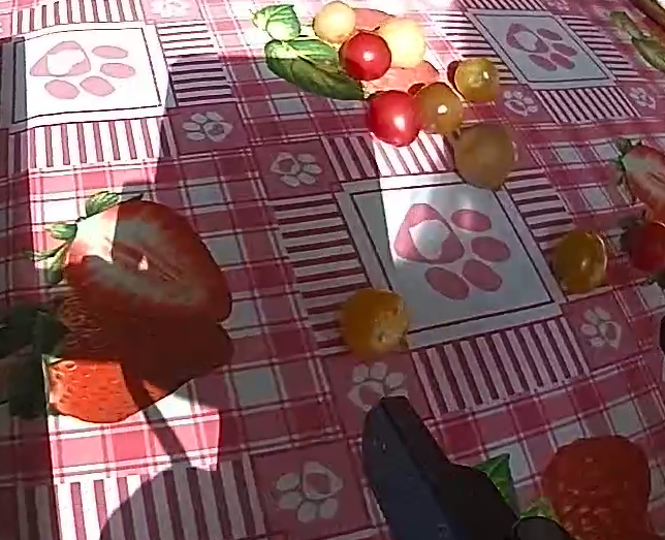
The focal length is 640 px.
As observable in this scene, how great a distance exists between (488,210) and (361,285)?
0.07 m

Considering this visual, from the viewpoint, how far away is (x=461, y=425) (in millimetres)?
193

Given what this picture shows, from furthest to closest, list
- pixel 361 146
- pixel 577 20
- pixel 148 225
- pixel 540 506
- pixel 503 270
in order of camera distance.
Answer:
1. pixel 577 20
2. pixel 361 146
3. pixel 503 270
4. pixel 148 225
5. pixel 540 506

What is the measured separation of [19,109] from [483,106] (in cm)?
20.8

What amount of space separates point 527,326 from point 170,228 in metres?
0.13

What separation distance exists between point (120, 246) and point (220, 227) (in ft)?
0.12

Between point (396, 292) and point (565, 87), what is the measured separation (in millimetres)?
176

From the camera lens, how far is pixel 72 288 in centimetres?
19.1

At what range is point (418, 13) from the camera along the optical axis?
0.33 meters

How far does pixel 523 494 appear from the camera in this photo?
18.4 centimetres

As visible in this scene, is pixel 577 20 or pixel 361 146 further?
pixel 577 20

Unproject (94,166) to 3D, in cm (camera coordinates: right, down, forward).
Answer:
(-8.7, -3.8, 22.2)

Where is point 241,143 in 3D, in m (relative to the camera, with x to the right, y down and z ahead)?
(-0.035, -0.050, 0.245)

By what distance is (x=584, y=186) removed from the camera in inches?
10.72

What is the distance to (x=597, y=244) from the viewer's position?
0.23 m

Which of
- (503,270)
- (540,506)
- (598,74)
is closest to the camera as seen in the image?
(540,506)

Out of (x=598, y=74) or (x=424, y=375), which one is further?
(x=598, y=74)

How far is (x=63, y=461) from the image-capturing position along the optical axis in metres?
0.16

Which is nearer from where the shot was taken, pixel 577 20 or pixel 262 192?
pixel 262 192

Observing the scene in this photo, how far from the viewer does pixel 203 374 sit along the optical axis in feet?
0.61

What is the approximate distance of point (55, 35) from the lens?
0.859 feet

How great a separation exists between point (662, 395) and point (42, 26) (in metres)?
0.31

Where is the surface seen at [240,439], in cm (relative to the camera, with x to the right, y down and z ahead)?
(-2.5, 4.8, 17.7)
